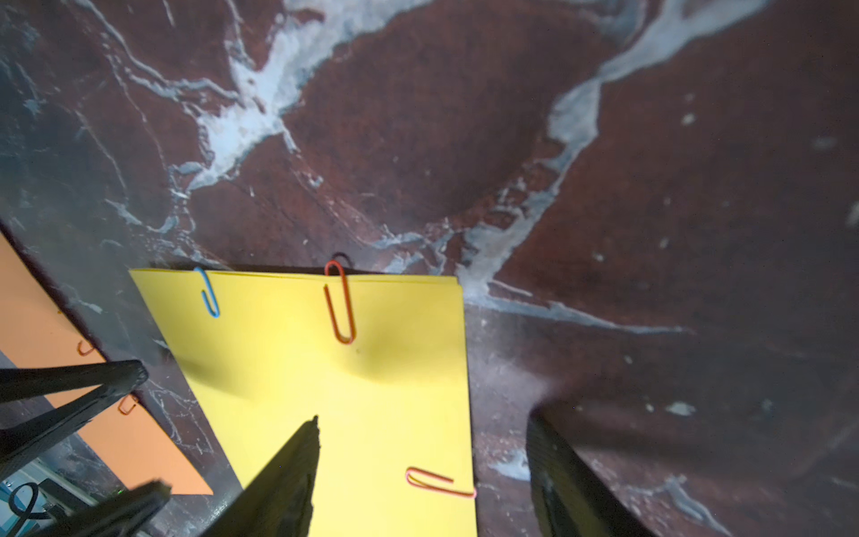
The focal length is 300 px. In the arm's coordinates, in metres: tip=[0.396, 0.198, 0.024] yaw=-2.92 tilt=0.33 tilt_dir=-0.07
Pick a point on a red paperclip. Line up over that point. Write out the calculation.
Red paperclip: at (413, 482)
Where the gripper would land: (434, 405)
Gap right in the picture ≈ -0.010 m
Gap up in the picture ≈ -0.045 m
Picture right, in the arm's axes = (cos(yaw), sin(yaw)) = (cos(-2.92), sin(-2.92)) = (-0.976, -0.220)
Picture up, in the arm's axes = (-sin(yaw), cos(yaw)) = (0.220, -0.976)
Move = gap right * picture right + gap up * picture up = -0.010 * (-0.976, -0.220) + (-0.045) * (0.220, -0.976) = (0.000, 0.046) m
Target = tip + move = (0.396, 0.198) + (0.000, 0.046) = (0.396, 0.244) m
Distance to move = sqrt(0.000^2 + 0.046^2) = 0.046 m
Already lined up (within 0.02 m)? 0.046 >= 0.02, so no
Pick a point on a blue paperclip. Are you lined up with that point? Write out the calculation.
Blue paperclip: at (213, 312)
Where the gripper would land: (434, 405)
Gap right in the picture ≈ -0.100 m
Gap up in the picture ≈ 0.016 m
Picture right, in the arm's axes = (cos(yaw), sin(yaw)) = (cos(-2.92), sin(-2.92)) = (-0.976, -0.220)
Picture up, in the arm's axes = (-sin(yaw), cos(yaw)) = (0.220, -0.976)
Move = gap right * picture right + gap up * picture up = -0.100 * (-0.976, -0.220) + 0.016 * (0.220, -0.976) = (0.101, 0.006) m
Target = tip + move = (0.396, 0.198) + (0.101, 0.006) = (0.497, 0.204) m
Distance to move = sqrt(0.101^2 + 0.006^2) = 0.101 m
Lined up (within 0.02 m)? 0.101 >= 0.02, so no
